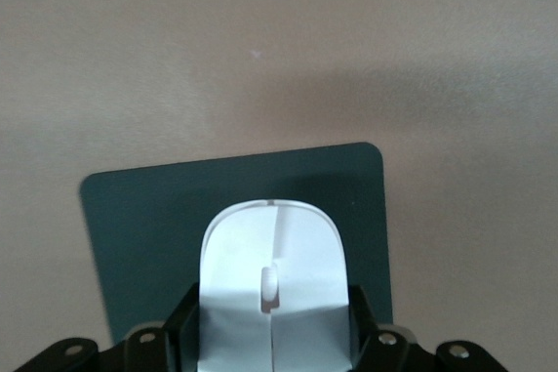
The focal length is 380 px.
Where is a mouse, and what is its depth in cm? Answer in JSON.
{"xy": [273, 301], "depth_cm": 13.3}
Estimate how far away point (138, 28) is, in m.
0.187
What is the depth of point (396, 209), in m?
0.212
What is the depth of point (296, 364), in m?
0.134
